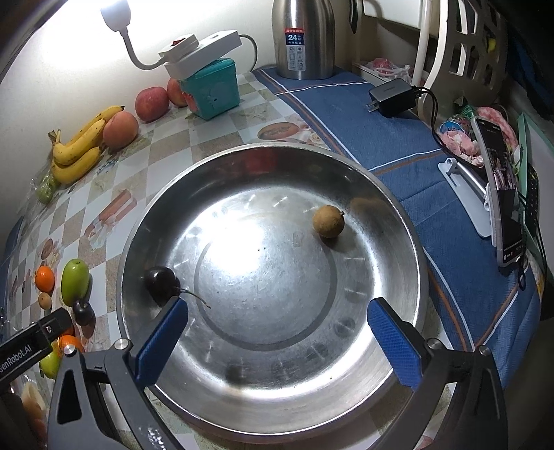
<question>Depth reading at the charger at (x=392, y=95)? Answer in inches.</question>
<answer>8.8 in</answer>
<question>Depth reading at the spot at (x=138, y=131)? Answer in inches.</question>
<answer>12.3 in</answer>
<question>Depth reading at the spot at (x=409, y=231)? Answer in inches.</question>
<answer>5.2 in</answer>
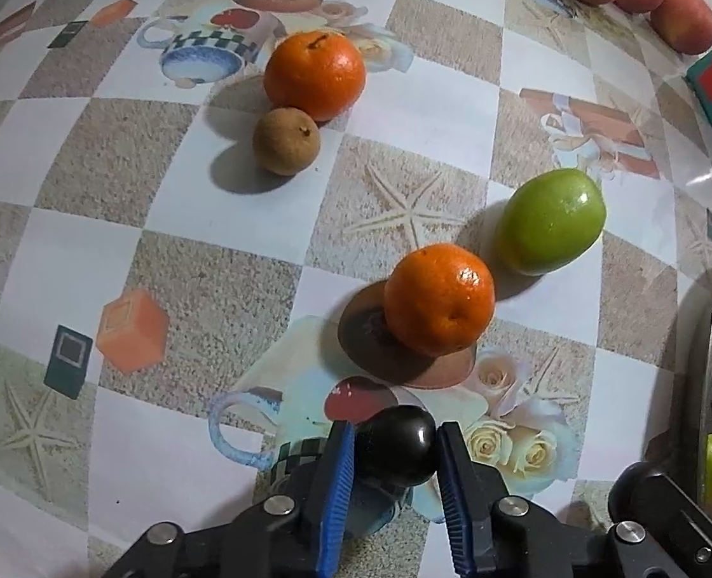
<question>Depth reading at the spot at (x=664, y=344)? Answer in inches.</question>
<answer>6.3 in</answer>
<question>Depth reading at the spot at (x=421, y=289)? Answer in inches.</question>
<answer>4.6 in</answer>
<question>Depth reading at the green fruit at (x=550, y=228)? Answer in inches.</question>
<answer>5.0 in</answer>
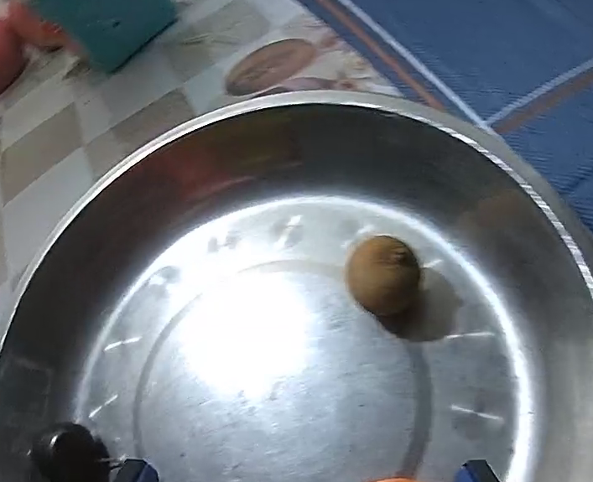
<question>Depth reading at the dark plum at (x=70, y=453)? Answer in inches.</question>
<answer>6.7 in</answer>
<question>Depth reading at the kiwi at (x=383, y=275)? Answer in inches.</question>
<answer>6.4 in</answer>
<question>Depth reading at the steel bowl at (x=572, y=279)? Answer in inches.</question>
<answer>5.4 in</answer>
